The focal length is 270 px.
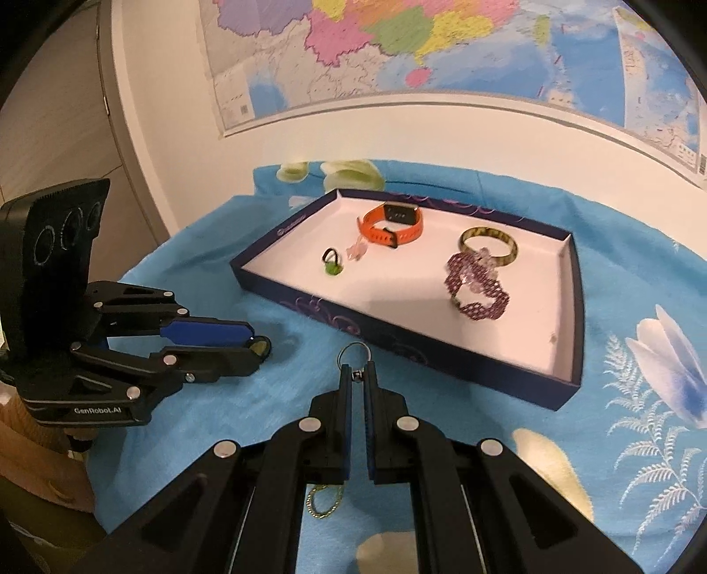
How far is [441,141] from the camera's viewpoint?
0.310 meters

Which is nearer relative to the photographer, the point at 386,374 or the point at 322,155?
the point at 386,374

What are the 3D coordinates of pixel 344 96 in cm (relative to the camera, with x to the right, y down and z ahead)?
(-1.7, -32.4, 33.0)

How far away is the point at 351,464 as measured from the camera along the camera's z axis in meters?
0.131

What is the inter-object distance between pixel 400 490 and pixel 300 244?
0.868ft

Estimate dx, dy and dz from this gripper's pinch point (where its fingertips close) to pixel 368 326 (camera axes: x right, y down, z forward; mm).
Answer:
(7, -23, 46)

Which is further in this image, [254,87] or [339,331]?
[254,87]

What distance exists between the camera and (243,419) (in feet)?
0.520

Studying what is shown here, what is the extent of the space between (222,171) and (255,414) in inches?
27.88

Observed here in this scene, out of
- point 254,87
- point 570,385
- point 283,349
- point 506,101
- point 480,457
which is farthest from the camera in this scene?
point 254,87

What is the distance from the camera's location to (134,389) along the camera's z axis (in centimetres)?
8.4

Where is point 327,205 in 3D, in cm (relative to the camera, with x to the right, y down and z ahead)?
(-3.7, -13.2, 33.8)

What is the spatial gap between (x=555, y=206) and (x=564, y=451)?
284mm

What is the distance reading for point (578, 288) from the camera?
15.8 cm

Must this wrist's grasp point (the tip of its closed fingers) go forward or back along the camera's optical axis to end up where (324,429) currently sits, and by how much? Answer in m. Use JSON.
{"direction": "back", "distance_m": 0.051}

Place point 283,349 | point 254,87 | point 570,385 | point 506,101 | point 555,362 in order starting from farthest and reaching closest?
point 254,87
point 506,101
point 283,349
point 555,362
point 570,385

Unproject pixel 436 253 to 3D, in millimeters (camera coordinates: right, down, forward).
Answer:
(79, -51, 253)

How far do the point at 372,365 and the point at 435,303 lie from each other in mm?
109

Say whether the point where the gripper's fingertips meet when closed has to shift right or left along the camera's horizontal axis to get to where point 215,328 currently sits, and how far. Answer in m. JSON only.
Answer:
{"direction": "left", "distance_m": 0.086}

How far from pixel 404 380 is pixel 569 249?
0.210 metres

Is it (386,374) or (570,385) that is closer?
(570,385)

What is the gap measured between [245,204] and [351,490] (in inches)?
18.91

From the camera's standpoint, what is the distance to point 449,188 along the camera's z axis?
0.325 metres

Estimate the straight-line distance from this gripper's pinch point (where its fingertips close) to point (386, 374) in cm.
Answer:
4.6

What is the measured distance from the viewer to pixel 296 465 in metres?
0.062

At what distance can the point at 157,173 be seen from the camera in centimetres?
89.4

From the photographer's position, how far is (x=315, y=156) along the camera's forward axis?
0.442 meters
